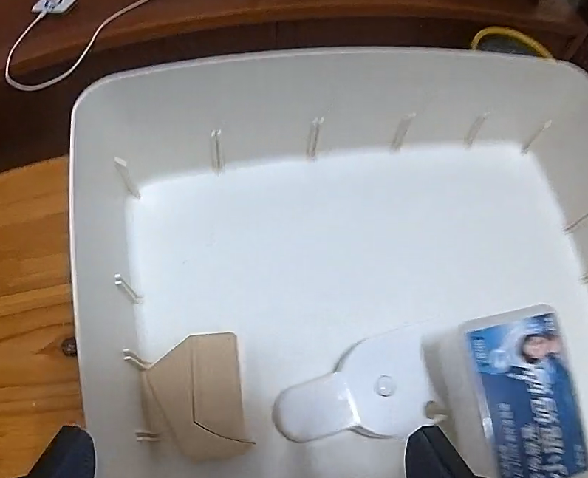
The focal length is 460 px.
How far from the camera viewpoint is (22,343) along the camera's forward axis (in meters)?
0.207

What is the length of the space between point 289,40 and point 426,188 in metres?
0.683

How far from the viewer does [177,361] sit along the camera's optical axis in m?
0.190

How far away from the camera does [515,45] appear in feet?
2.976

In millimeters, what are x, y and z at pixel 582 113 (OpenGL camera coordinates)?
(185, 87, -242)

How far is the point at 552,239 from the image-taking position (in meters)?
0.270

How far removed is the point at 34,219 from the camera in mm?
239

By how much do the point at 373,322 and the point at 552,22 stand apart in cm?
107.0

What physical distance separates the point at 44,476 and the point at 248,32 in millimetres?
850

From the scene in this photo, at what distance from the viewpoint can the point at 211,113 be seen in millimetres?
220

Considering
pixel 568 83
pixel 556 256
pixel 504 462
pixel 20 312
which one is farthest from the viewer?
pixel 556 256

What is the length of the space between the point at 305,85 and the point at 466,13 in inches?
33.08

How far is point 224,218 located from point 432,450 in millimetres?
178

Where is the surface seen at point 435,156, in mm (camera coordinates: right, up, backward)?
(92, 55, -284)

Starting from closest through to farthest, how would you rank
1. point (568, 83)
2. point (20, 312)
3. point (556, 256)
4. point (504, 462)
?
point (504, 462), point (20, 312), point (568, 83), point (556, 256)

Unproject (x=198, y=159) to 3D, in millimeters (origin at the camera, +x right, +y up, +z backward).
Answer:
(-52, 45, -248)

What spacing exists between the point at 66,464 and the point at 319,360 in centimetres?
15.2

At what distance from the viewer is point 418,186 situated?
0.891 ft

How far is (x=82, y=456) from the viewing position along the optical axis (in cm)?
9.1

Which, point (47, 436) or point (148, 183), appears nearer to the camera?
point (47, 436)

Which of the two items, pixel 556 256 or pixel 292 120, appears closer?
pixel 292 120

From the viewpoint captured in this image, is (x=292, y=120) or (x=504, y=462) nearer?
(x=504, y=462)

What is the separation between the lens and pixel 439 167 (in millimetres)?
280
